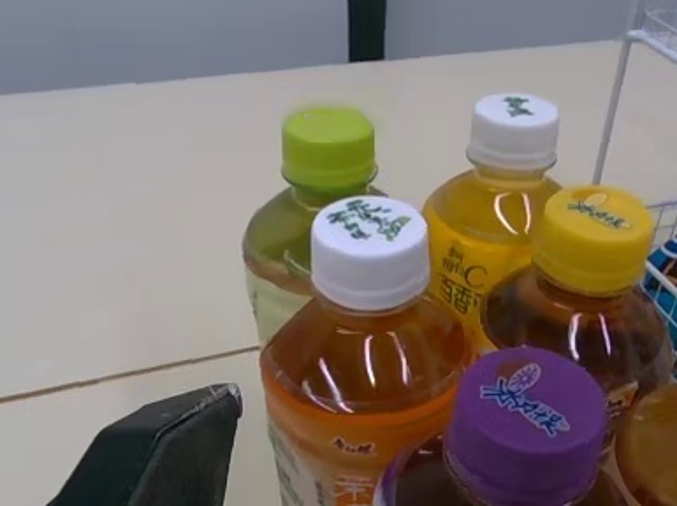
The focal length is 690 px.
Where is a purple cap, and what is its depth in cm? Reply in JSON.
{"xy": [524, 443], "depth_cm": 12.8}
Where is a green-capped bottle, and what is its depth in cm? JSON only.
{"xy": [329, 141], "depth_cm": 22.0}
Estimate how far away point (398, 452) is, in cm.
17.3
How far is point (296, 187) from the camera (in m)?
0.233
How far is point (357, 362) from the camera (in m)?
0.182
